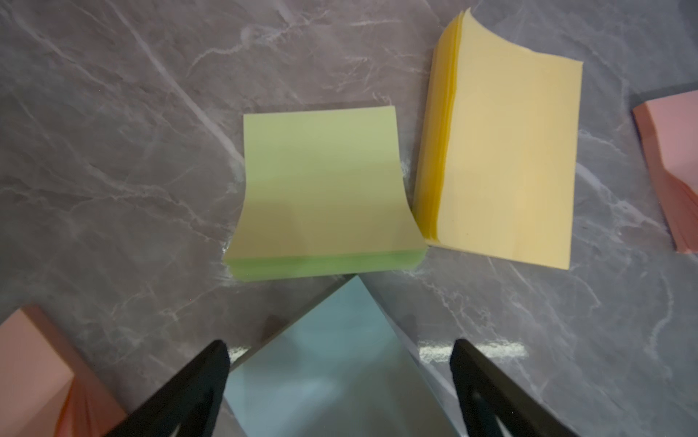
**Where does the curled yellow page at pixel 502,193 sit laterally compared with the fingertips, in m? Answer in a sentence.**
Centering the tool tip on the curled yellow page at pixel 502,193 calls for a sideways translation of 0.077 meters to the right.

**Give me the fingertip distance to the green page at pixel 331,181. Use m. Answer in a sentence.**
From the end effector fingertips to the green page at pixel 331,181 it is 0.070 meters.

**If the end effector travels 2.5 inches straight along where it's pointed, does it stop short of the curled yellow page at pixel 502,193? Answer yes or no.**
no

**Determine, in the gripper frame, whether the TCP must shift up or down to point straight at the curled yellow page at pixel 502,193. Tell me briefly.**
You'd move up.

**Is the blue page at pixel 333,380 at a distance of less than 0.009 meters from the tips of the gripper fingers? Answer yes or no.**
no

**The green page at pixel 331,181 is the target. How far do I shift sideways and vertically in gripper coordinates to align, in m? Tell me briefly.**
Shift 0.005 meters to the left and 0.048 meters up.

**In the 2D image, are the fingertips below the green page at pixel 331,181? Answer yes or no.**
Yes.

